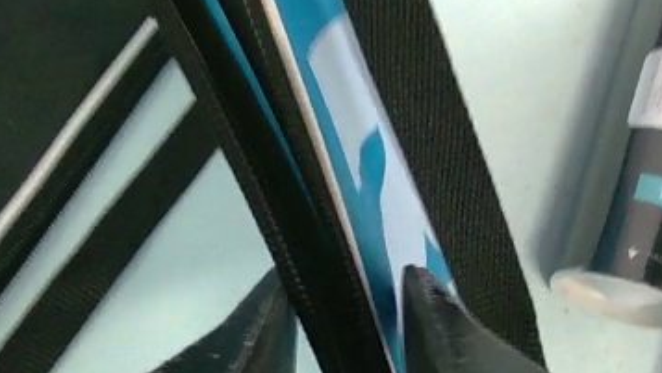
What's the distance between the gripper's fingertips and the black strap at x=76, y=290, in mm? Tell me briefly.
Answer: 138 mm away.
